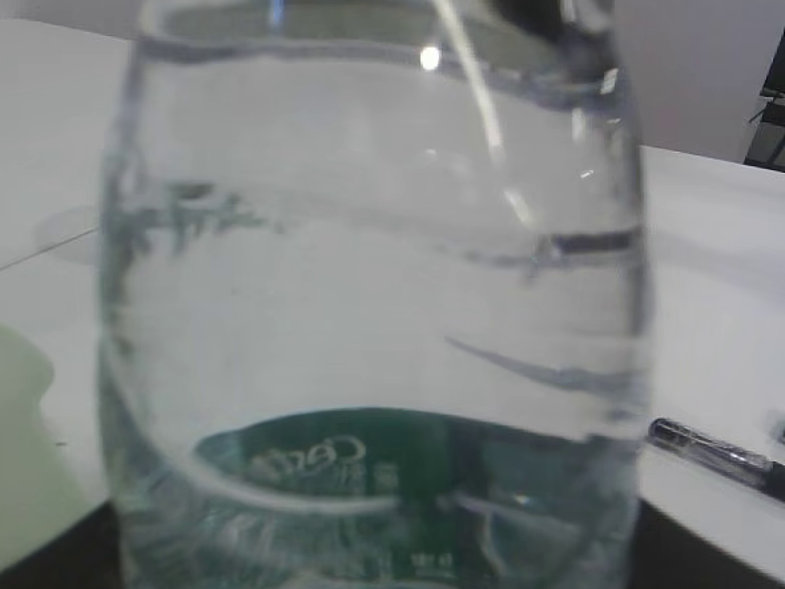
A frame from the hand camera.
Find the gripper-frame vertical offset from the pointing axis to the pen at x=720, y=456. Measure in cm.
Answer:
Measured in the wrist cam image, the pen at x=720, y=456's vertical distance from the end effector's aim line is 6.8 cm down.
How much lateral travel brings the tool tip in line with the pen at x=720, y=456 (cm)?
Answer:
Relative to the jaws, the side-to-side position of the pen at x=720, y=456 is 12.2 cm right.
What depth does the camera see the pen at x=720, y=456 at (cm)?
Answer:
Seen from the camera, the pen at x=720, y=456 lies at a depth of 22.9 cm.
